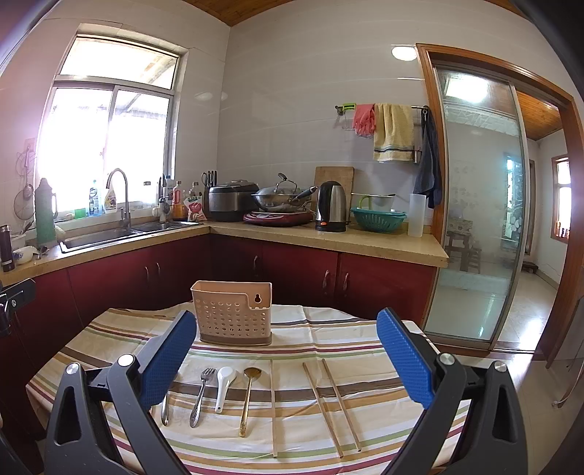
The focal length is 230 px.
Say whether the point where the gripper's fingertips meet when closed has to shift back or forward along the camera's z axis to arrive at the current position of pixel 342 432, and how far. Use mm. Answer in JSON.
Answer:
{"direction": "forward", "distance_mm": 136}

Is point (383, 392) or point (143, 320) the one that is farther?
point (143, 320)

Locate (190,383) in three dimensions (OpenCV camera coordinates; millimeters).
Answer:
(-189, 265, 359)

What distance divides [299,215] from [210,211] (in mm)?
556

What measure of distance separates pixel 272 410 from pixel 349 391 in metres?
0.152

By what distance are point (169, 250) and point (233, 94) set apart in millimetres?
1522

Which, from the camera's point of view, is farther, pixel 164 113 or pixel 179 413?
pixel 164 113

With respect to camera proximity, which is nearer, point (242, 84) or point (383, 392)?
point (383, 392)

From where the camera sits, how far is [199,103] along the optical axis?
1499 mm

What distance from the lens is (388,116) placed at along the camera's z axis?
977 millimetres

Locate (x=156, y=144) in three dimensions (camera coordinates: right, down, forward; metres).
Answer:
(-0.998, -0.827, 1.388)

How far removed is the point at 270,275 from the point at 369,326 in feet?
1.774

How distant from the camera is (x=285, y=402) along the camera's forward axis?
1.110ft

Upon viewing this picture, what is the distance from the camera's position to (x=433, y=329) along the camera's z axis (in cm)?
127.1

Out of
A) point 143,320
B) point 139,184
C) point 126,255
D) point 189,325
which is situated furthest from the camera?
point 139,184

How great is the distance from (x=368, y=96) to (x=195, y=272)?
4.786 ft

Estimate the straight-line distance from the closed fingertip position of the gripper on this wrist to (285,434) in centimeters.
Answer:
29.0

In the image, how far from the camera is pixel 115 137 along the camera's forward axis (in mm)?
1064

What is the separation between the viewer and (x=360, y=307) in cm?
83.0

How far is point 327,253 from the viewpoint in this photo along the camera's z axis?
84.3 centimetres

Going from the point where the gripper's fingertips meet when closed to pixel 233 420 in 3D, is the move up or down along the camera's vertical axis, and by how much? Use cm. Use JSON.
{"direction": "down", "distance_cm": 24.8}

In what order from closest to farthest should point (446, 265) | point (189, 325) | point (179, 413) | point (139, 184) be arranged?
point (189, 325)
point (179, 413)
point (446, 265)
point (139, 184)

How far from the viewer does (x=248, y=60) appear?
1.439 meters

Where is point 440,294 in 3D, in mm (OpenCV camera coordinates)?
(1042, 296, 1216)

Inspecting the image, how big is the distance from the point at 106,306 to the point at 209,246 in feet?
2.116

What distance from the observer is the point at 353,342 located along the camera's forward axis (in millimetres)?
514

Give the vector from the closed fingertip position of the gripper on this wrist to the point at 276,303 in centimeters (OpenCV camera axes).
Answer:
(-3.9, 21.2, 89.7)
